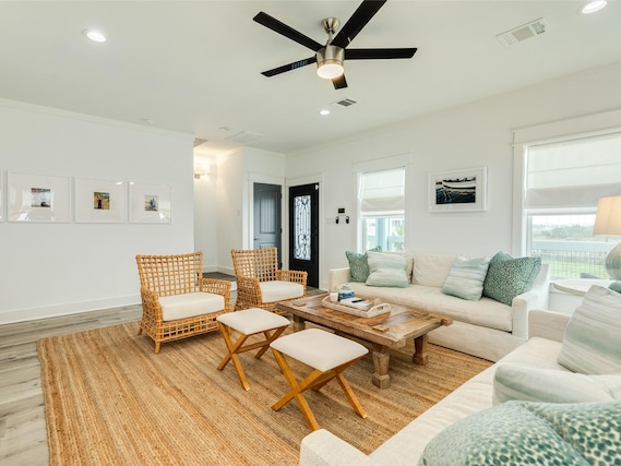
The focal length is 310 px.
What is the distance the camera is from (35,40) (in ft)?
8.07

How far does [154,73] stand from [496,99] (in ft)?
12.4

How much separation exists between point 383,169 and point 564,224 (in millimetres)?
2294

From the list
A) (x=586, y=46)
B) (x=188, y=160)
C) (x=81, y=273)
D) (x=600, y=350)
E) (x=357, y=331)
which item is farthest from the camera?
(x=188, y=160)

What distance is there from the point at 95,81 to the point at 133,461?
346 centimetres

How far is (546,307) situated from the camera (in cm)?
329

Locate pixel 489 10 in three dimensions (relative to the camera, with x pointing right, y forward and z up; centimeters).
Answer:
(125, 225, 156)

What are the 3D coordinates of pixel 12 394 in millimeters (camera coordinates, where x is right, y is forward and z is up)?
(-2077, 2091, -1126)

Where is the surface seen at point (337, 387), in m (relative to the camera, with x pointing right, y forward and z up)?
(0.20, 2.29, -1.13)

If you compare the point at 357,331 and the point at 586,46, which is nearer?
the point at 357,331

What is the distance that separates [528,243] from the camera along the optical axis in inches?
142

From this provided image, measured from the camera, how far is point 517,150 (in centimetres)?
360

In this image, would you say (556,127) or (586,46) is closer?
(586,46)

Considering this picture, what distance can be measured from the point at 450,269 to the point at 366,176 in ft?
6.97

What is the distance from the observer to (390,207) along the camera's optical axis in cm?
479

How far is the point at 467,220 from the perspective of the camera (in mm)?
3997

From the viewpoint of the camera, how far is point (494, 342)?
274cm

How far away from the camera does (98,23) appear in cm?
228

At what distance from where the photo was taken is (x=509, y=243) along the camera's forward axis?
145 inches

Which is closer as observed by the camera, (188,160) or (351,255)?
(351,255)

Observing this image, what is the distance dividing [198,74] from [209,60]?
324 mm

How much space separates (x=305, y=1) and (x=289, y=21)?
0.81ft

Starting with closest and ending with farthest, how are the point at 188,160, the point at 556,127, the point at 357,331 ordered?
the point at 357,331 < the point at 556,127 < the point at 188,160
